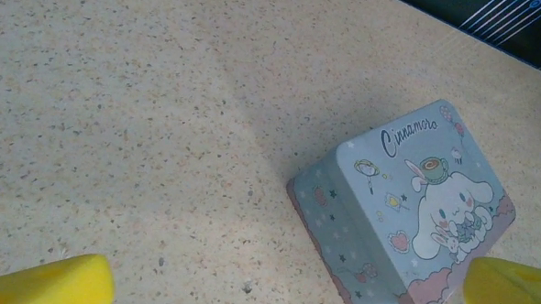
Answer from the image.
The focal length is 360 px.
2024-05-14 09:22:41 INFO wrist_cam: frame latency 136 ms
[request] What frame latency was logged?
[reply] 136 ms
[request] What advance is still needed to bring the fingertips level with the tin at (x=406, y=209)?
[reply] 14.4 centimeters
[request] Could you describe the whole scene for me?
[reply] A pale blue and pink box decorated with a white long-eared cartoon character sits on a light, speckled surface. Yellow gripper tips show at the two bottom corners, and something dark with pale stripes is in the top right corner.
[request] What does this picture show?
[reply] It shows a pastel box with cartoon artwork resting on a speckled surface, seen from above between yellow gripper tips.
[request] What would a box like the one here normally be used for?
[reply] Storing small items
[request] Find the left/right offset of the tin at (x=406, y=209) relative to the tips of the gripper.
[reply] right: 8.7 centimeters
